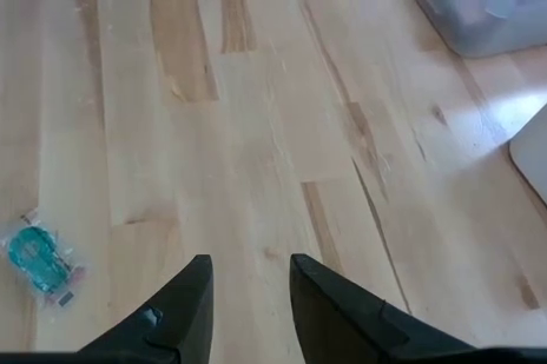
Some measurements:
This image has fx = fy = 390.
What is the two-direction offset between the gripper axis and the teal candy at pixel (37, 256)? The gripper should go 12.2 centimeters to the left and 4.9 centimeters down.
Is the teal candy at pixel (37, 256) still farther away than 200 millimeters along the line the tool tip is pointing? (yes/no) No
